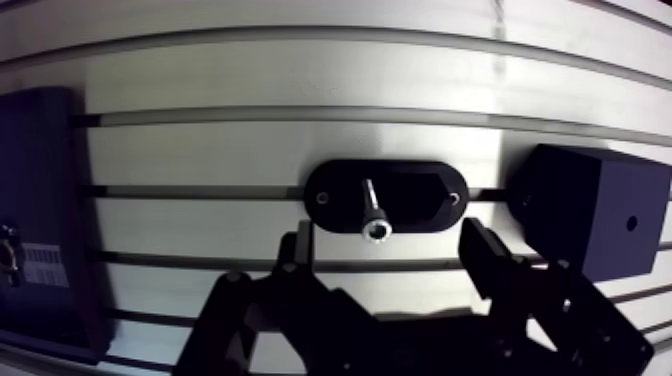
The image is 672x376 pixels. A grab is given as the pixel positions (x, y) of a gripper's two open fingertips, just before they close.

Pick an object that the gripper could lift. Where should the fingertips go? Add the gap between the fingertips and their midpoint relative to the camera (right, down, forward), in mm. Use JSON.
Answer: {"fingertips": [[383, 154], [386, 256]], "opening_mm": 61, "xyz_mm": [36, 9, 216]}

